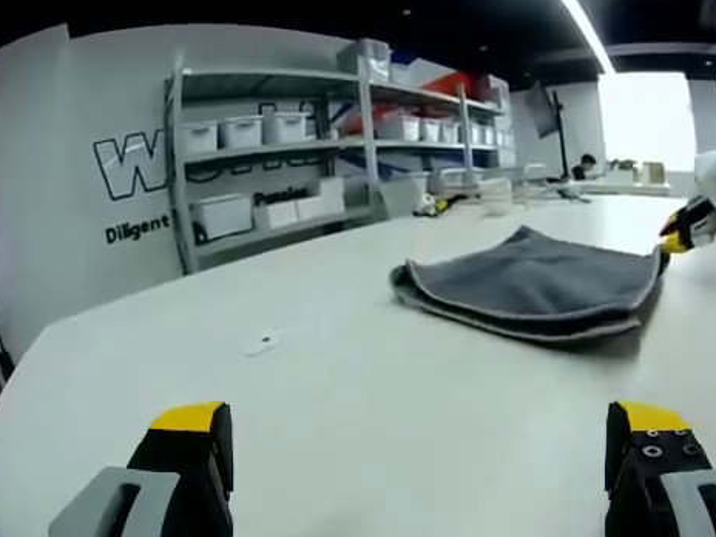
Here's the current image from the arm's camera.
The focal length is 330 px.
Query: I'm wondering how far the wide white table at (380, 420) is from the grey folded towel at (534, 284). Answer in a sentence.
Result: A string stretched from the grey folded towel at (534, 284) to the wide white table at (380, 420) would measure 252 millimeters.
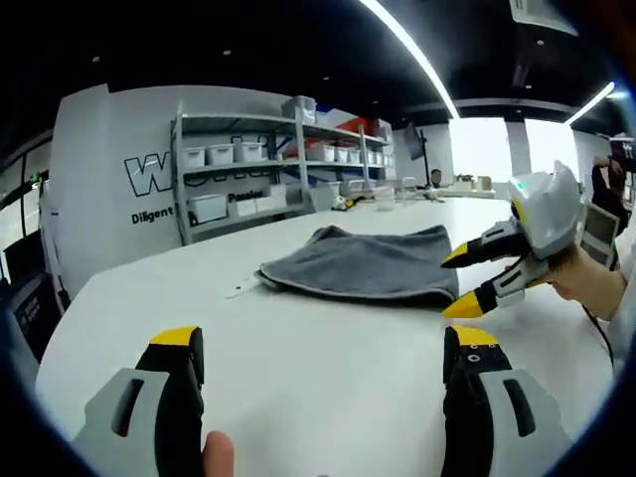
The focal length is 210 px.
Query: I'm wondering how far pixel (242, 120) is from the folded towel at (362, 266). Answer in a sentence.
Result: A string stretched from the folded towel at (362, 266) to pixel (242, 120) would measure 2357 millimeters.
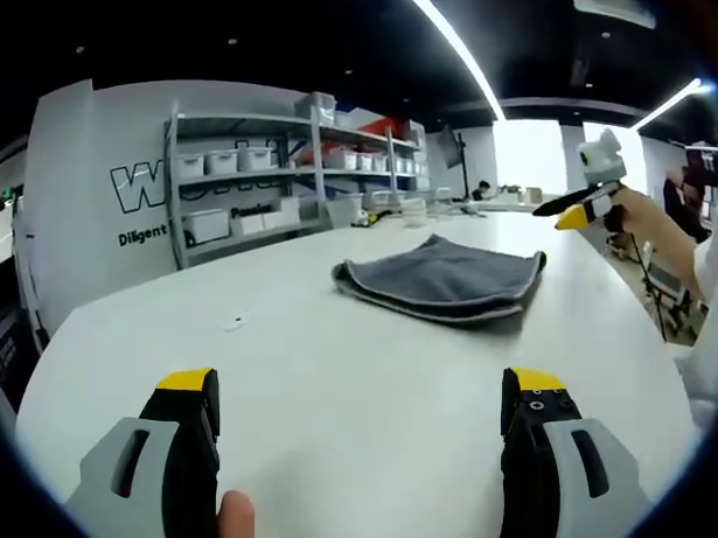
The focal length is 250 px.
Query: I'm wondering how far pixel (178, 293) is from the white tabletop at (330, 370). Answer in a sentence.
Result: A string stretched from the white tabletop at (330, 370) to pixel (178, 293) would measure 484 millimeters.
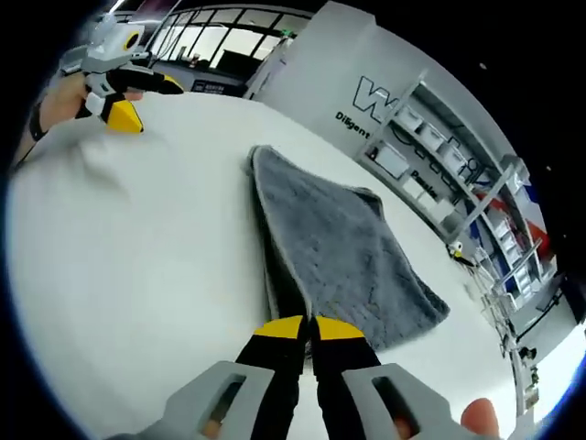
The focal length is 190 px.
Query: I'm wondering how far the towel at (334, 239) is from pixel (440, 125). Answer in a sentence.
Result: A string stretched from pixel (440, 125) to the towel at (334, 239) would measure 2743 millimeters.
